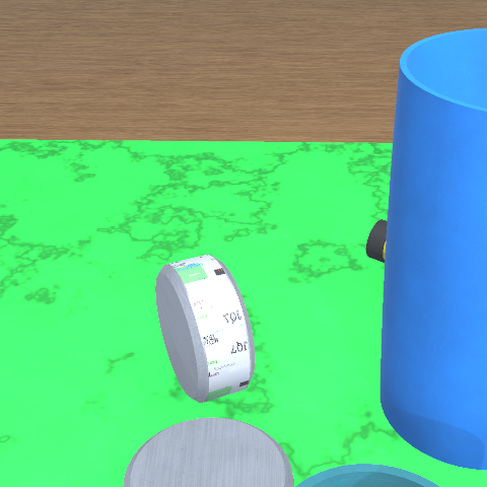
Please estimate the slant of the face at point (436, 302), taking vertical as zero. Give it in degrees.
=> 2°.
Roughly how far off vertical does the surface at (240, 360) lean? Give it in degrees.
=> 7°.
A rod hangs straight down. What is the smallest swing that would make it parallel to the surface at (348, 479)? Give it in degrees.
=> 6°.
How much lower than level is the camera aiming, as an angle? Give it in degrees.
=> 33°.
